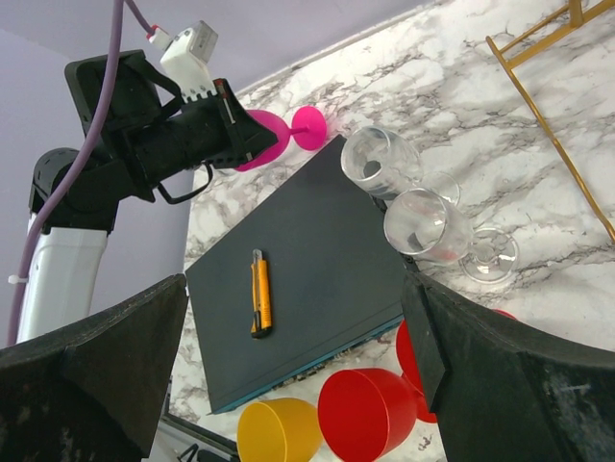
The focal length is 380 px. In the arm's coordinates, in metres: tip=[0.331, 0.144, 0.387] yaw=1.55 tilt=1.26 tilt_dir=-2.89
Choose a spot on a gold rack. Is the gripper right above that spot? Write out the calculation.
Gold rack: at (579, 16)
Going straight down, the gripper lands at: (516, 321)
Gap right in the image ~ 0.121 m
Gap up in the image ~ 0.297 m
Image right, in the arm's axes = (cos(yaw), sin(yaw)) = (cos(1.55), sin(1.55)) = (0.021, 1.000)
Image up, in the arm's axes = (-sin(yaw), cos(yaw)) = (-1.000, 0.021)
Move = gap right * image right + gap up * image up = 0.121 * (0.021, 1.000) + 0.297 * (-1.000, 0.021) = (-0.294, 0.127) m
Goal = tip + move = (0.331, 0.144) + (-0.294, 0.127) = (0.037, 0.271) m
Length of the move = sqrt((-0.294)**2 + 0.127**2) = 0.320 m
Lined up (within 0.02 m)? 0.320 >= 0.02, so no
